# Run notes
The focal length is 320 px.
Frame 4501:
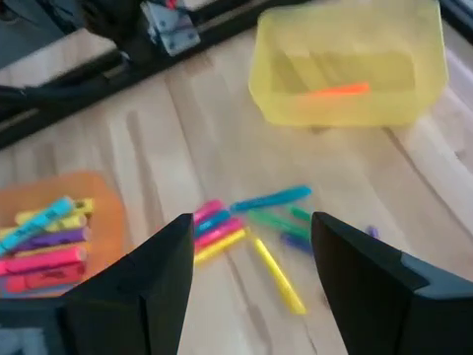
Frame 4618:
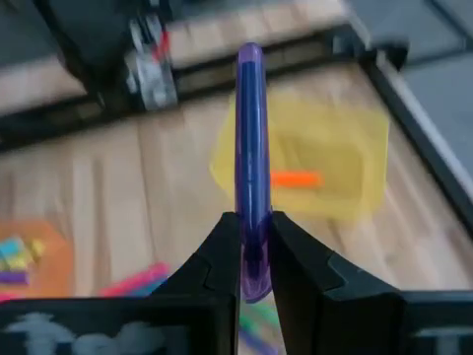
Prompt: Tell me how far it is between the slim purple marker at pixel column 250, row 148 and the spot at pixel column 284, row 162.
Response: 32.5 cm

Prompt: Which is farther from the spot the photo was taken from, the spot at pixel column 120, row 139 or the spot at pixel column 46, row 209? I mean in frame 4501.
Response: The spot at pixel column 120, row 139, by depth.

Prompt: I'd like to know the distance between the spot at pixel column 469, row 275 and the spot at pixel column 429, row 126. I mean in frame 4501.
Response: Just about 15.3 cm.

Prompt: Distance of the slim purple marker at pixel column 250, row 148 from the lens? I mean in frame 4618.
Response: Somewhere near 10.7 cm.

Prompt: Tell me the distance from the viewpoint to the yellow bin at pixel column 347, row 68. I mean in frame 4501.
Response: 39.8 cm or so.

